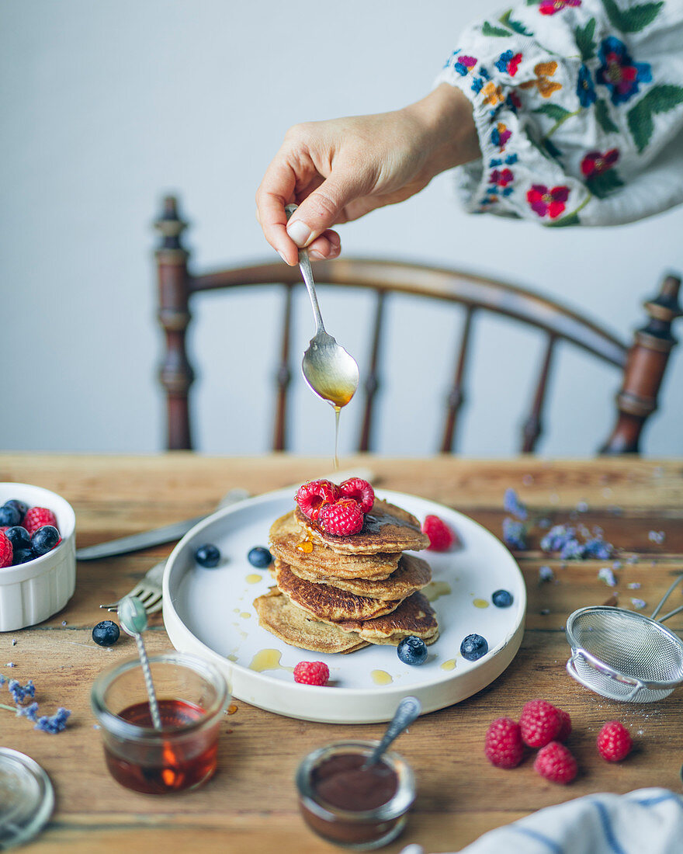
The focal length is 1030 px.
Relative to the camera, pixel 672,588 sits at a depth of 0.681m.
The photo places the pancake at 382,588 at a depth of 0.595m.
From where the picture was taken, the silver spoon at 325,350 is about 0.662m away.
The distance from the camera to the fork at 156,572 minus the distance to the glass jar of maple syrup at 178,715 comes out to 0.122m.
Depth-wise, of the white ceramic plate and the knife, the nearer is the white ceramic plate.
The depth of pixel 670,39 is 0.767m.
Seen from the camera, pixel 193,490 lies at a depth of 0.772m.
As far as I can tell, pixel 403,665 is 0.584m from the camera.
